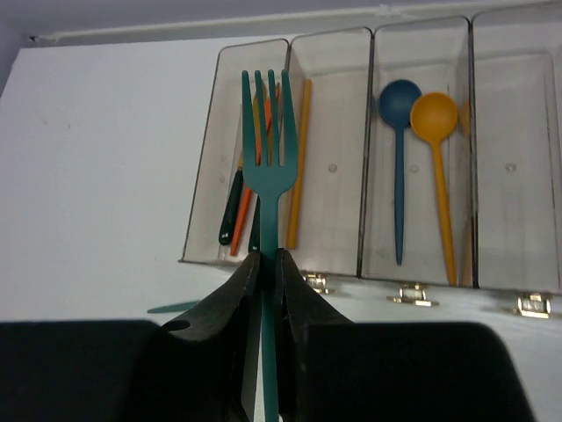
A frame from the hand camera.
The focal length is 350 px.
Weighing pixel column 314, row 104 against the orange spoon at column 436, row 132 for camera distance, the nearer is the orange spoon at column 436, row 132.
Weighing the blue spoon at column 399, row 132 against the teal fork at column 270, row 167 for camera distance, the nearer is the teal fork.
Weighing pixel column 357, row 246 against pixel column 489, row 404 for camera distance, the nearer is pixel column 489, row 404.
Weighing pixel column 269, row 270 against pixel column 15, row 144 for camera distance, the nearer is pixel column 269, row 270.
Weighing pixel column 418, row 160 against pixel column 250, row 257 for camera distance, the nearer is pixel column 250, row 257.
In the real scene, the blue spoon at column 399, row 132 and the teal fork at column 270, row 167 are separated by 23.2 cm, point to point.
